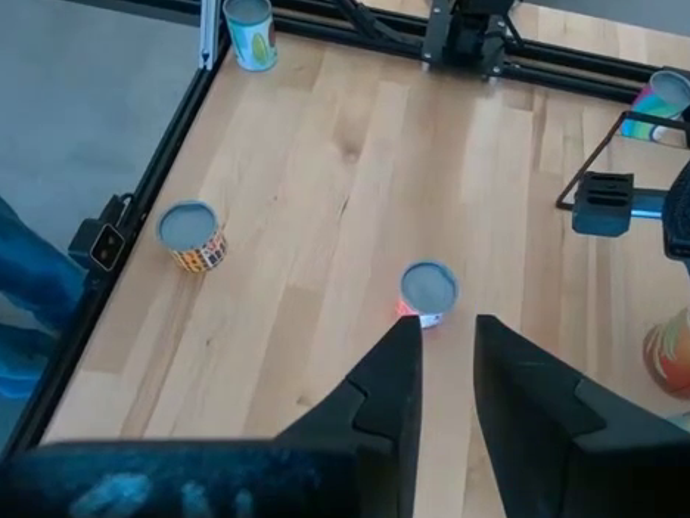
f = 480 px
From the viewpoint of this photo, the yellow-green can at <249, 30> is 0.660 m away.
In terms of distance to the camera, between the spot at pixel <524, 430> and the spot at pixel <543, 160> the larger belongs to the spot at pixel <543, 160>.
A string stretched from the yellow-green can at <249, 30> to the spot at pixel <336, 53> would measure 0.146 m.
The depth of the spot at pixel <428, 233> is 0.606 m.
From the look of it, the spot at pixel <370, 168> is 0.651 m from the camera.
